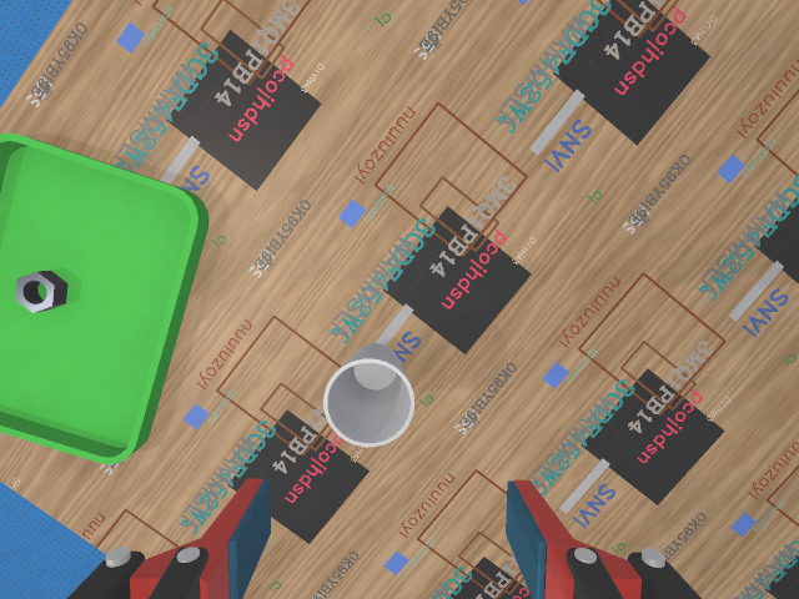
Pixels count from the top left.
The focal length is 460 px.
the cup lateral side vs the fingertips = Left.
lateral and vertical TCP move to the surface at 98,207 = Left: 260 millimetres, up: 118 millimetres.
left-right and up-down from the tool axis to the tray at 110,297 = Left: 254 millimetres, up: 38 millimetres.
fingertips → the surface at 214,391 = 337 millimetres.
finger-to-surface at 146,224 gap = 373 millimetres.
